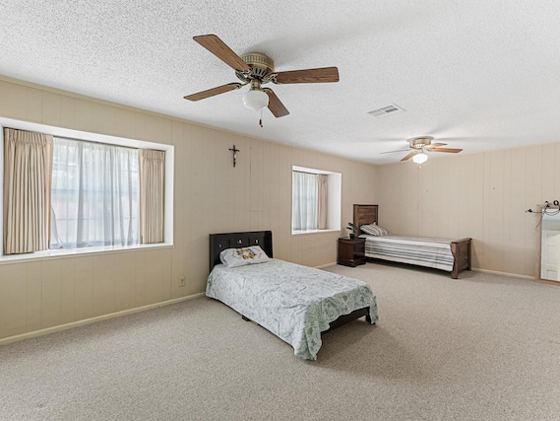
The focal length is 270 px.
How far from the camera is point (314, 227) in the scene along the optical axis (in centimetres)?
612

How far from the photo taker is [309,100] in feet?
9.69

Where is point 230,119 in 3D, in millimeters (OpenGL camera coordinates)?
(-647, 1200, -3618)

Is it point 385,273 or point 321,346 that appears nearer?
point 321,346

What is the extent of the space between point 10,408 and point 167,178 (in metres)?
2.56

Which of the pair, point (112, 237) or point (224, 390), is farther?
point (112, 237)

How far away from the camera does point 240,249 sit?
3.92 metres

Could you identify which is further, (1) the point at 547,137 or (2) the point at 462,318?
(1) the point at 547,137

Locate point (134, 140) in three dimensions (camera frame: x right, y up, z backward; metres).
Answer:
(-1.76, 0.85, -3.33)

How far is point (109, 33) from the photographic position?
1873mm

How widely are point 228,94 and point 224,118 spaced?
80cm

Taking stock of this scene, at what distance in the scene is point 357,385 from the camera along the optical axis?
76.7 inches

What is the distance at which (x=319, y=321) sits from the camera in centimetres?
242

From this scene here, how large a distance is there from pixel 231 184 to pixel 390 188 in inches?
171

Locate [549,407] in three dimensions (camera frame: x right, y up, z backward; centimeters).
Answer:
(173, -126, -171)

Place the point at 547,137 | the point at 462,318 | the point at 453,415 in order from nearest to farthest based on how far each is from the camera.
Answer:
the point at 453,415 → the point at 462,318 → the point at 547,137

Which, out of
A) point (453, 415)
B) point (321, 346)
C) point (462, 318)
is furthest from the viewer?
point (462, 318)

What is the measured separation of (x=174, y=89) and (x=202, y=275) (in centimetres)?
242

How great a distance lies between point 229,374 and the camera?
2105 mm

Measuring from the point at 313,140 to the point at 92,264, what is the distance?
3.57 m

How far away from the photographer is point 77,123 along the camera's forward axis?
2.93m

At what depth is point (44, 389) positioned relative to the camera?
1936 mm

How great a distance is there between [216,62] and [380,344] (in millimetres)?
2866
